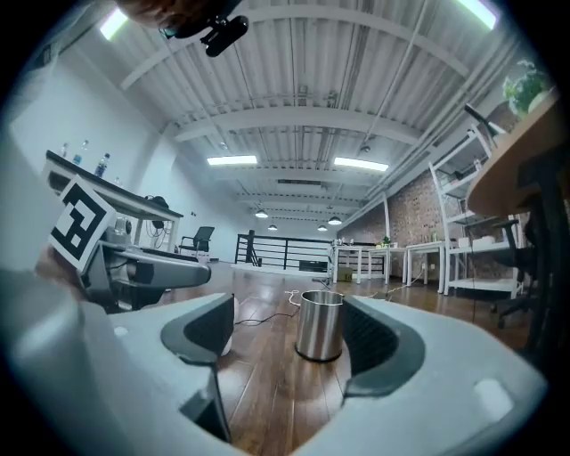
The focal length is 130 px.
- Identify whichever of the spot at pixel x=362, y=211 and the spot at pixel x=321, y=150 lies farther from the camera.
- the spot at pixel x=362, y=211
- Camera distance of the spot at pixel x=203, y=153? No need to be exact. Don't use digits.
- ten feet
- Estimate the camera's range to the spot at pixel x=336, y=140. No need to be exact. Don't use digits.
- eight feet
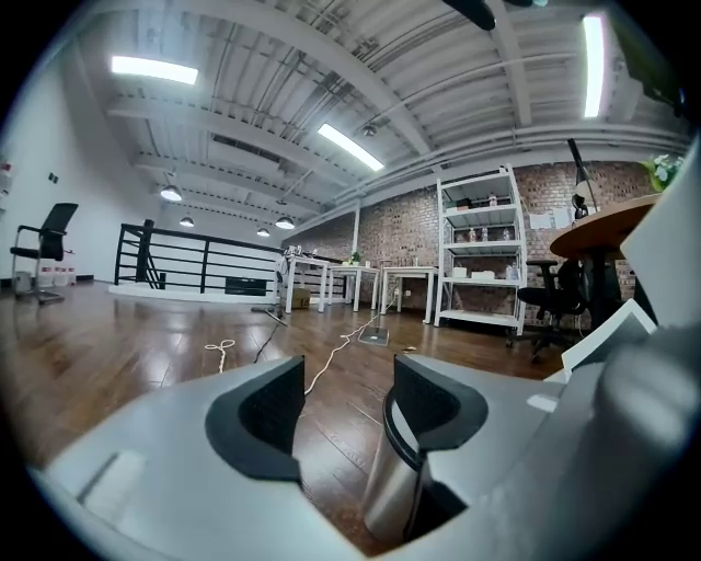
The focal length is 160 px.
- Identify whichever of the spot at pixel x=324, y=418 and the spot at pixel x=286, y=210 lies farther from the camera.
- the spot at pixel x=286, y=210
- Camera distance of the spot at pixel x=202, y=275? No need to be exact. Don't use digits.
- seven feet
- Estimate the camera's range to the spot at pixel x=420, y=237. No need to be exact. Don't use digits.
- nine feet
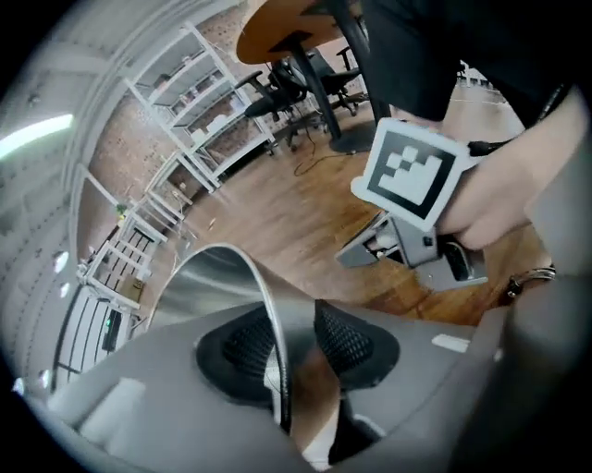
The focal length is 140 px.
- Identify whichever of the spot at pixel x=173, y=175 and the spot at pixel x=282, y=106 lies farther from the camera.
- the spot at pixel x=173, y=175
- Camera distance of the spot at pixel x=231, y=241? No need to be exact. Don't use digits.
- two feet
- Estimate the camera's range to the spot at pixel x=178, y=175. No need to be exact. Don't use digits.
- six feet
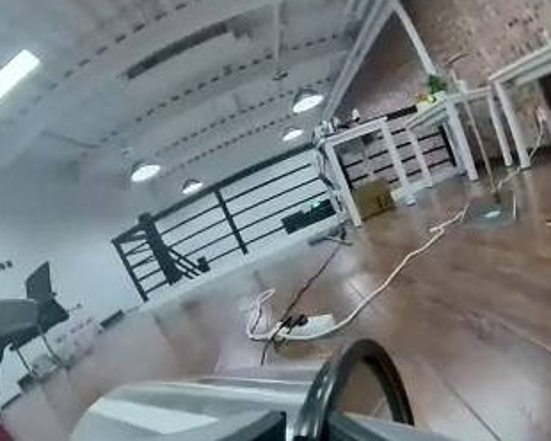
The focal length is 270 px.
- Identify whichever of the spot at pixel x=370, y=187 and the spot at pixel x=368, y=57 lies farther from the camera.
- the spot at pixel x=368, y=57
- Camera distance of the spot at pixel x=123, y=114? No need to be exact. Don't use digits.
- thirteen feet
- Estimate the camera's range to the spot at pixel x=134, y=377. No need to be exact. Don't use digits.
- three feet
